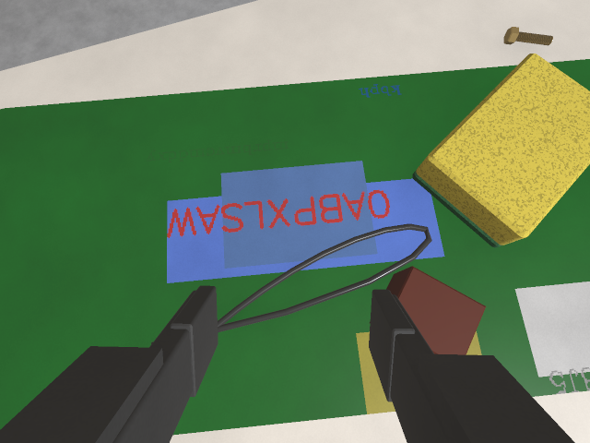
range to pixel (x=332, y=291) (mm): 188
lens-to-bolt at (x=525, y=37) distance (mm): 227
spatial distance the bolt at (x=525, y=37) to the sponge at (x=513, y=153) (mm): 108
the block at (x=437, y=310) observed depth (mm): 153
estimated 3D distance, pixel (x=376, y=71) to the block at (x=437, y=310) (mm): 161
depth reading for the sponge at (x=513, y=153) (mm): 179
depth order pixel (x=376, y=71) vs pixel (x=405, y=275) - farther: pixel (x=376, y=71)
